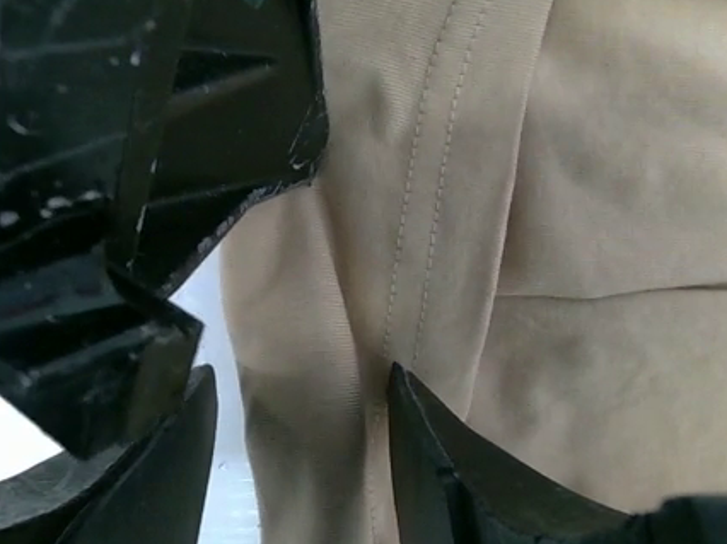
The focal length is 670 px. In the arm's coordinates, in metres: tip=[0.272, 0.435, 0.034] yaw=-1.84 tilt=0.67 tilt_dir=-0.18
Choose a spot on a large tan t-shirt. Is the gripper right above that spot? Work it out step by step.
Large tan t-shirt: pixel (579, 210)
Spot straight below the gripper: (298, 385)
Gap right in the image: about 0.061 m
Gap up in the image: about 0.038 m
Image right, in the arm's axes = (cos(yaw), sin(yaw)) = (cos(-1.84), sin(-1.84)) = (-0.266, -0.964)
Image up, in the arm's axes = (-sin(yaw), cos(yaw)) = (0.964, -0.266)
Move = gap right * image right + gap up * image up = 0.061 * (-0.266, -0.964) + 0.038 * (0.964, -0.266) = (0.020, -0.069) m
Goal = tip + move = (0.272, 0.435) + (0.020, -0.069) = (0.292, 0.366) m
Length of the move = sqrt(0.020^2 + (-0.069)^2) = 0.072 m
Lined up (within 0.02 m)? 0.072 >= 0.02, so no
